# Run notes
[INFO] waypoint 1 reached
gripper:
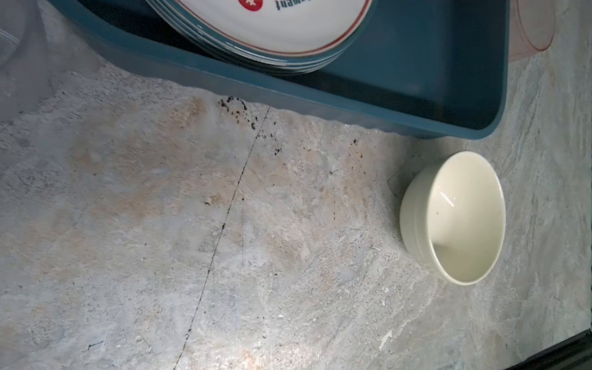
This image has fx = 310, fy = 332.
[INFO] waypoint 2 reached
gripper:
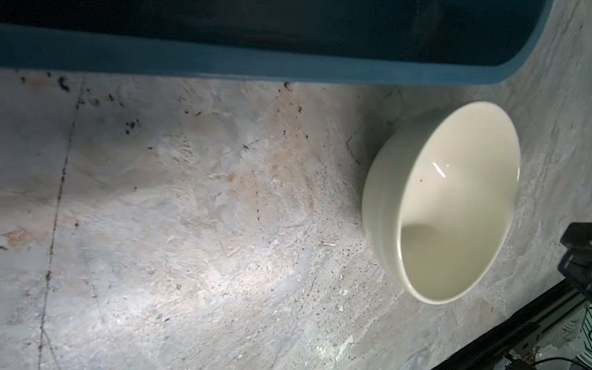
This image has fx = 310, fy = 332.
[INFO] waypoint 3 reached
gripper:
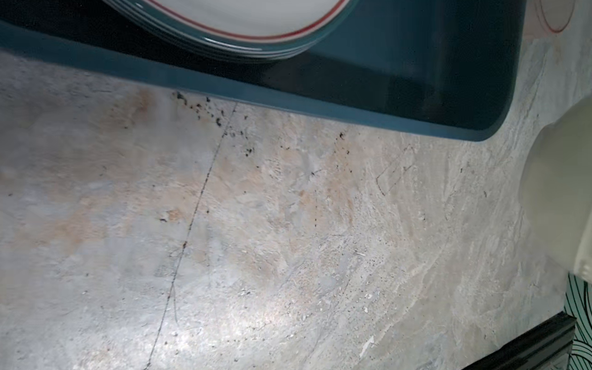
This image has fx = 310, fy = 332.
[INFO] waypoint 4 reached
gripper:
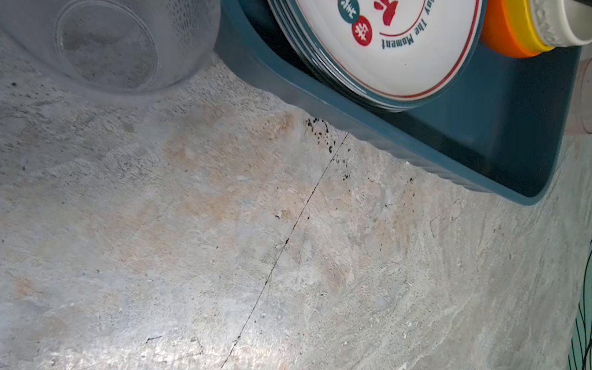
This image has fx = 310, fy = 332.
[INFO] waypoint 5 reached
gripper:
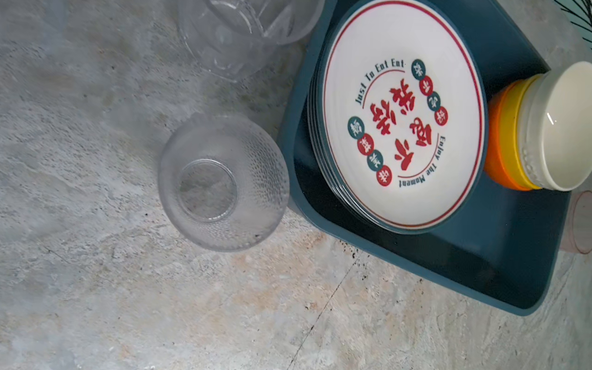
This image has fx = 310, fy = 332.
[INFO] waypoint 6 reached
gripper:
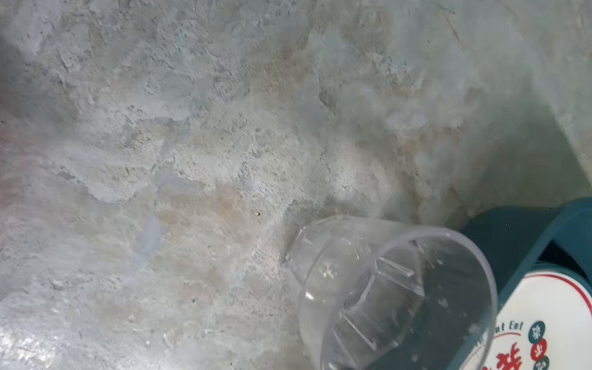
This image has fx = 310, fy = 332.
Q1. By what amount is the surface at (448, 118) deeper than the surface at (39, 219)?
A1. 0.065 metres.

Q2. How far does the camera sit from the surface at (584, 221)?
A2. 0.178 metres.

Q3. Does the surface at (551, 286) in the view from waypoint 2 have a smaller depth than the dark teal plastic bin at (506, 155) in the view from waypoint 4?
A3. No.

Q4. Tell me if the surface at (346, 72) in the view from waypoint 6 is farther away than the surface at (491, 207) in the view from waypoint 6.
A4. No.

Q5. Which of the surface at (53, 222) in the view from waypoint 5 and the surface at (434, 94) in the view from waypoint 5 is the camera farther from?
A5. The surface at (434, 94) in the view from waypoint 5.

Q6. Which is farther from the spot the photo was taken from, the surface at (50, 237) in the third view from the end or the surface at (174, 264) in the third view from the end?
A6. The surface at (174, 264) in the third view from the end.

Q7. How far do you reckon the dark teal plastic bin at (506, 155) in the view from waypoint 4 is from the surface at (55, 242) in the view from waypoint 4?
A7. 0.402 metres.

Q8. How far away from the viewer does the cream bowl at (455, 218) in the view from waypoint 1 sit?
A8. 0.327 metres.

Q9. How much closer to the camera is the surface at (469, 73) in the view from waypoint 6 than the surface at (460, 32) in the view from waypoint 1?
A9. 0.119 metres.

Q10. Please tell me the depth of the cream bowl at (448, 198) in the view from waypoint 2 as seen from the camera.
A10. 0.234 metres.

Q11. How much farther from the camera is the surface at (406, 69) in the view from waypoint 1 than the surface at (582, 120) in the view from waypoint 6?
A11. 0.072 metres.

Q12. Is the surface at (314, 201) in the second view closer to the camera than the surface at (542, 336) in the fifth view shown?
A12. Yes.

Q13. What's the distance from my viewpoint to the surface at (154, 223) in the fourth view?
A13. 0.195 metres.

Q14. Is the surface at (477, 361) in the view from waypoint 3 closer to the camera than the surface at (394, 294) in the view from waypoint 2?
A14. No.

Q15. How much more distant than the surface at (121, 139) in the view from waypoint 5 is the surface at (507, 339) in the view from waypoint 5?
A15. 0.167 metres.

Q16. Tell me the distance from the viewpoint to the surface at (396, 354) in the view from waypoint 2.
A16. 0.272 metres.

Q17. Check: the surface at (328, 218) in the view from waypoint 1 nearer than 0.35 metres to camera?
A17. Yes.

